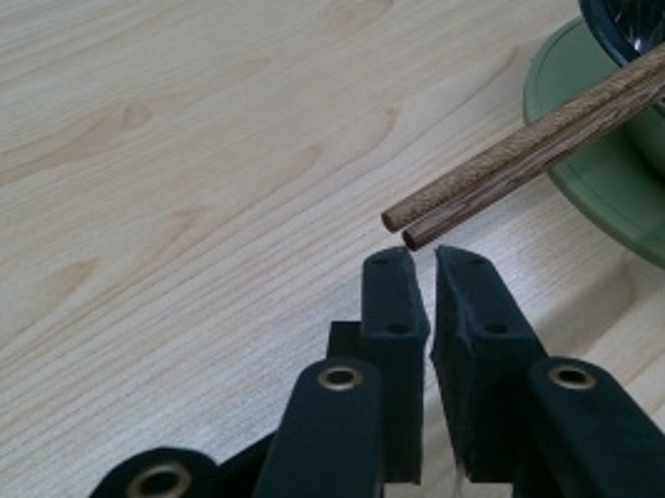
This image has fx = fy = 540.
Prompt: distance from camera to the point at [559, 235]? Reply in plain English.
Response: In camera coordinates, the point at [559, 235] has a depth of 193 millimetres.

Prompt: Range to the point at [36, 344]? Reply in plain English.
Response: The point at [36, 344] sits 161 millimetres from the camera.

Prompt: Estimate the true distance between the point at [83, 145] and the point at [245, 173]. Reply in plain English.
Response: The distance from the point at [83, 145] to the point at [245, 173] is 68 millimetres.

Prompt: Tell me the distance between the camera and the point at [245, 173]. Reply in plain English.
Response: Along the camera's viewing axis, the point at [245, 173] is 236 millimetres out.

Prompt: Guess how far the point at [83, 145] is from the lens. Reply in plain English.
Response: The estimated depth of the point at [83, 145] from the camera is 235 millimetres.

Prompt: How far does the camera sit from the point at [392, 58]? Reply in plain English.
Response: Looking through the camera, the point at [392, 58] is about 267 millimetres away.

